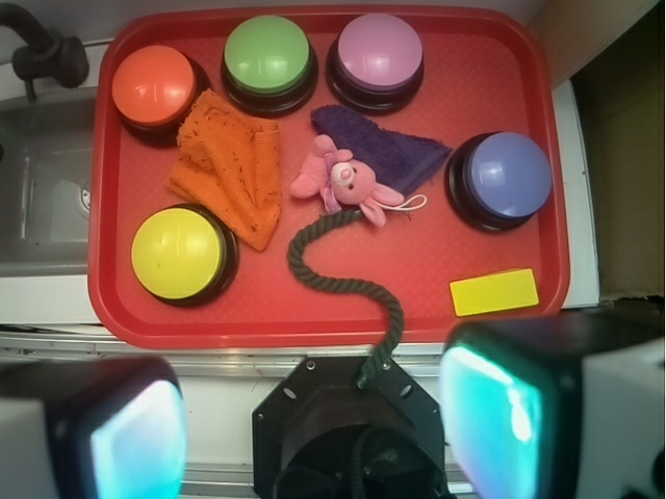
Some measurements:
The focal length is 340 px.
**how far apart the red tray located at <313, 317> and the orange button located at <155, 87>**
approximately 23.1 cm

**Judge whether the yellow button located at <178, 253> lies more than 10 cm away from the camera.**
yes

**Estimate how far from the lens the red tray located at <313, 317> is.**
approximately 29.4 cm

